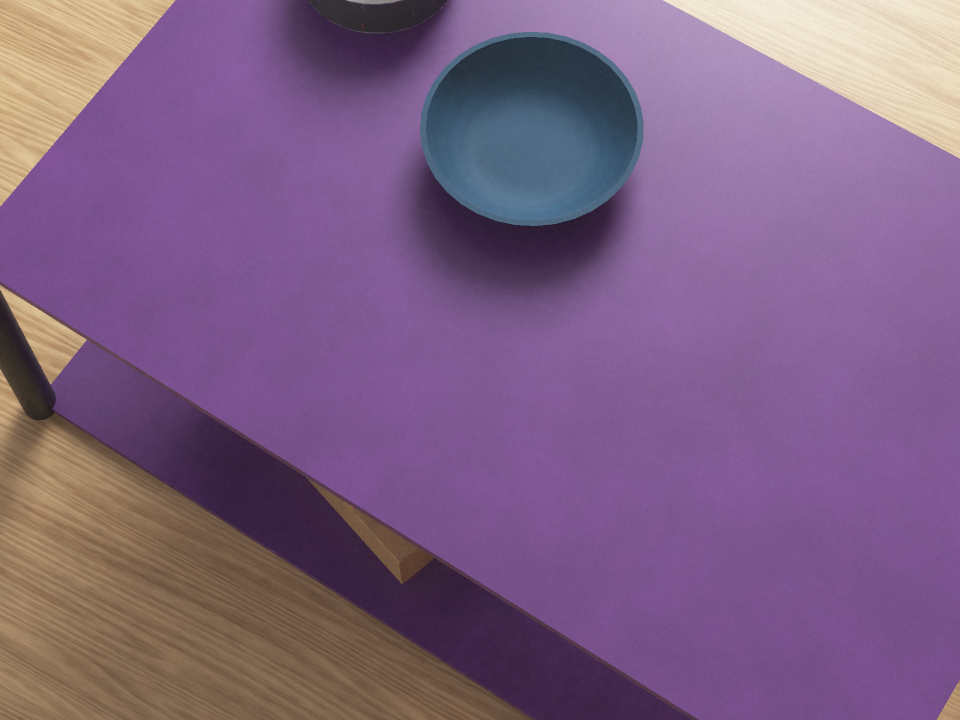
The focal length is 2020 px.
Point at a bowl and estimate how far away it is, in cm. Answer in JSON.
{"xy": [531, 128], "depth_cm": 101.0}
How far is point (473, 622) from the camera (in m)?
1.100
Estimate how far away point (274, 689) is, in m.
1.092
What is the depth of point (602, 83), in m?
1.007
